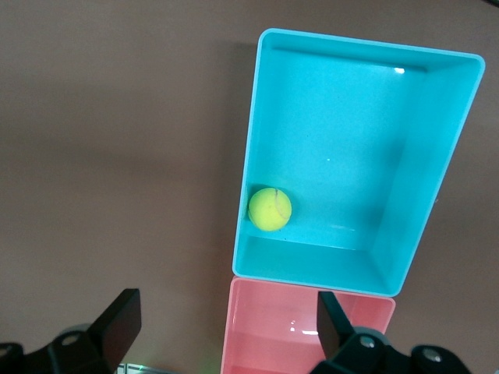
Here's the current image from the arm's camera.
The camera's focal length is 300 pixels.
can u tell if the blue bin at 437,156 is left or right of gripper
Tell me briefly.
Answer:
My answer: right.
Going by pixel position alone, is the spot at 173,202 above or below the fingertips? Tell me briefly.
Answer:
The spot at 173,202 appears above the fingertips in the photo.
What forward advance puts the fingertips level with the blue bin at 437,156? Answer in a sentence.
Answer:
It's 211 mm.
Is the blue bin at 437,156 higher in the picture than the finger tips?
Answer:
Yes.
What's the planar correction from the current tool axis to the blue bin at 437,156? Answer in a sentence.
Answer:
It's 240 mm to the right and 75 mm up in the gripper's frame.
